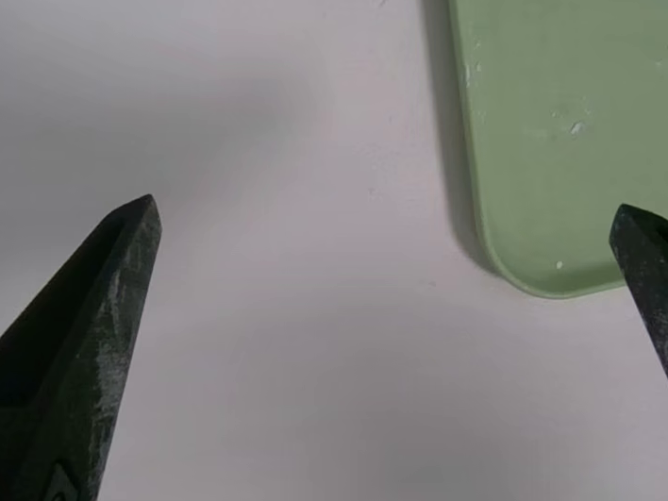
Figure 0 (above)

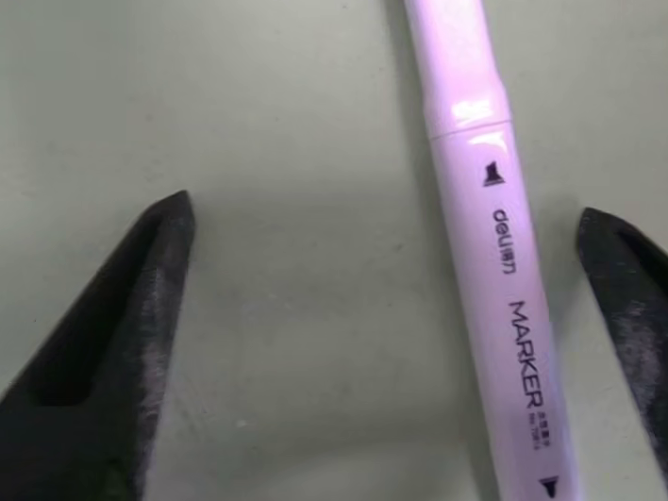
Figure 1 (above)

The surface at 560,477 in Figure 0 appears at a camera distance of 10.4 inches.
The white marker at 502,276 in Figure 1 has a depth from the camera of 4.5 inches.
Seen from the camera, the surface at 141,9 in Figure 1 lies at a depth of 4.8 inches.
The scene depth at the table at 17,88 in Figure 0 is 8.0 inches.
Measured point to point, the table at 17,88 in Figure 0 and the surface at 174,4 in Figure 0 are 2.3 inches apart.
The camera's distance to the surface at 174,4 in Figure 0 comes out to 8.0 inches.
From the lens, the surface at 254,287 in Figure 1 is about 5.0 inches away.
